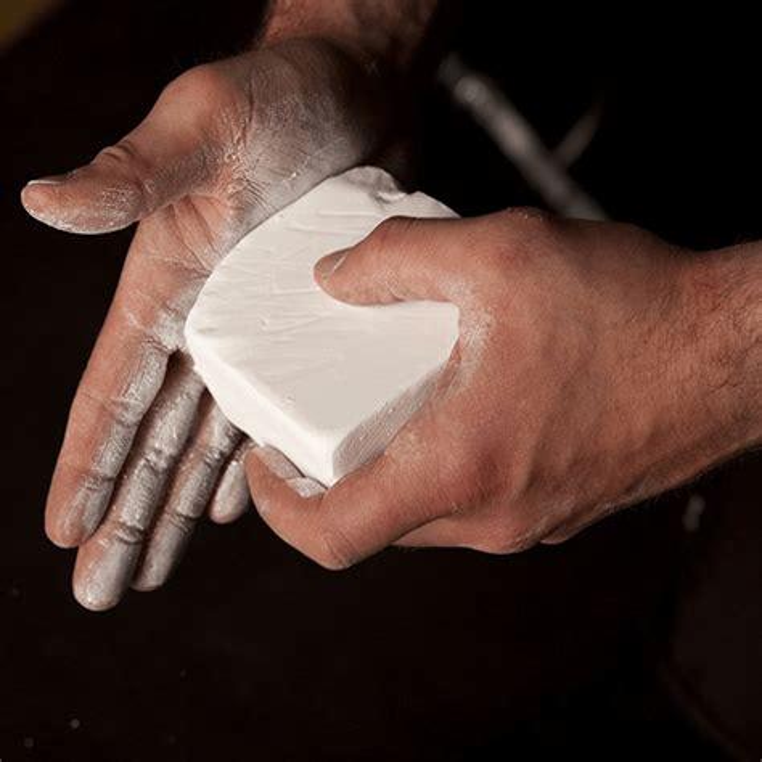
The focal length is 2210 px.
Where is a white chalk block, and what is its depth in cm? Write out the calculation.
Position in the image: (314, 335)
Opposite edges: (304, 473), (333, 177)
Apparent size = √((333 − 304)² + (473 − 177)²) = 297 px
Actual size ≈ 8.0 cm
Depth = focal length × actual size ÷ apparent size = 2210 × 8.0 ÷ 297 = 59.5 cm
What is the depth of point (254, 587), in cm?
75.6
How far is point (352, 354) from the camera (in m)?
0.59
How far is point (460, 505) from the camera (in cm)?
57.9
